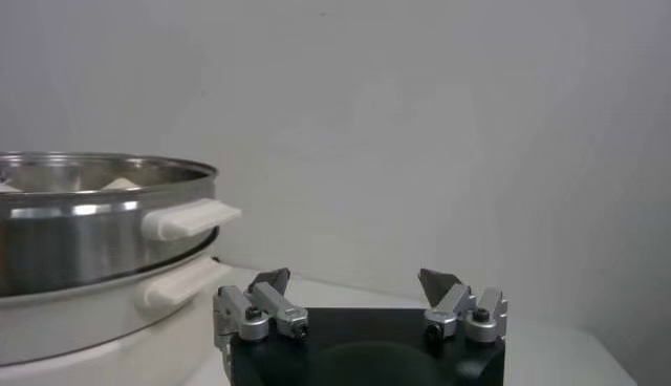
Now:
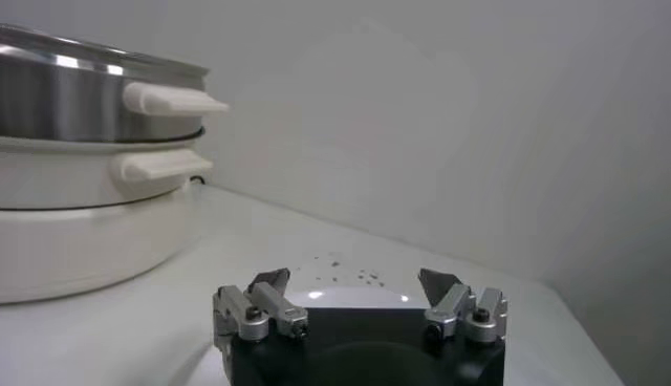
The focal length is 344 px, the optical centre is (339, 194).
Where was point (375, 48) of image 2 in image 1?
[374, 113]
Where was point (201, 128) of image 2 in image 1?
[215, 228]
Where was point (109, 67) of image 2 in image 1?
[126, 204]
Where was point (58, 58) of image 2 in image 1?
[77, 209]
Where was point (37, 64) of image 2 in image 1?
[56, 219]
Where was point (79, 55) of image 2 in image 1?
[97, 201]
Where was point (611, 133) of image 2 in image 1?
[623, 169]
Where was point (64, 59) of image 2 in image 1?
[83, 208]
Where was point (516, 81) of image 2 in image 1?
[517, 129]
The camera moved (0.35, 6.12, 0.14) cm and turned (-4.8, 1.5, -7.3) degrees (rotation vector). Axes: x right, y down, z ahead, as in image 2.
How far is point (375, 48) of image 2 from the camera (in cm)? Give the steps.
In image 1: (374, 113)
Lens distortion: small
Without the rotation = (374, 113) rotated by (4.8, -1.5, 7.3) degrees = (378, 87)
Parallax in y = 87 − 48 = 39 px
Pixels from centre = 87 − 194 = -107 px
Depth = (focal length × move down − pixels from centre × move ahead) ÷ parallax = (344 × 6.12 − (-107) × 0.14) ÷ 39 = (2105.28 − (-14.98)) ÷ 39 = 2120.26 ÷ 39 = 54.4 cm
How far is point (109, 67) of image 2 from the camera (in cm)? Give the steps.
In image 1: (126, 204)
Lens distortion: small
Without the rotation = (126, 204) rotated by (4.8, -1.5, 7.3) degrees = (115, 147)
Parallax in y = 147 − 67 = 80 px
Pixels from centre = 147 − 194 = -47 px
Depth = (focal length × move down − pixels from centre × move ahead) ÷ parallax = (344 × 6.12 − (-47) × 0.14) ÷ 80 = (2105.28 − (-6.58)) ÷ 80 = 2111.86 ÷ 80 = 26.4 cm
